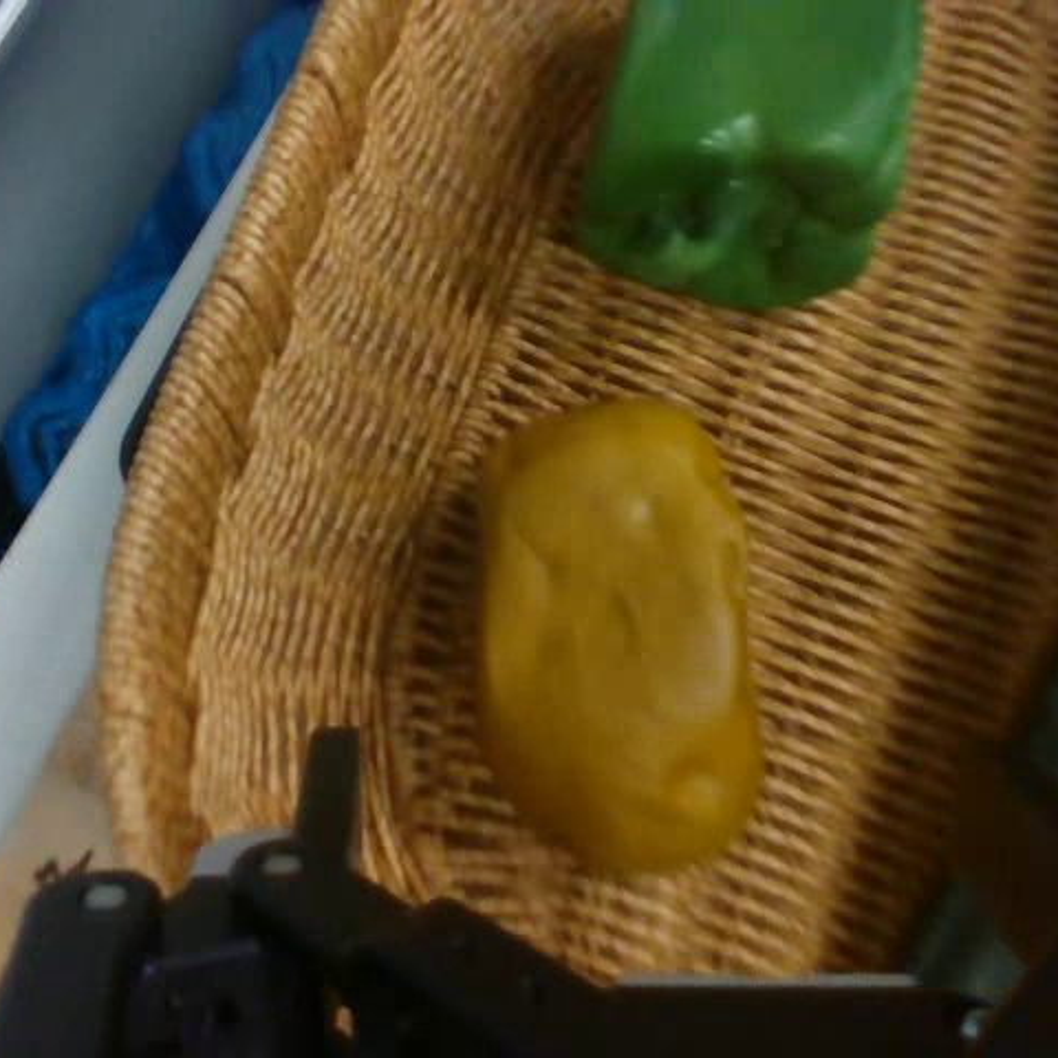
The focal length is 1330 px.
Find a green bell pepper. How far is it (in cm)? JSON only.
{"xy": [752, 144], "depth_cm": 26.4}
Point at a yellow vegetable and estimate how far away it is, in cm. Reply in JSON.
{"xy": [620, 627], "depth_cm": 24.6}
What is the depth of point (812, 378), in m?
0.311
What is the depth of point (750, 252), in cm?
29.1
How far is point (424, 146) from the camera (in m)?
0.306
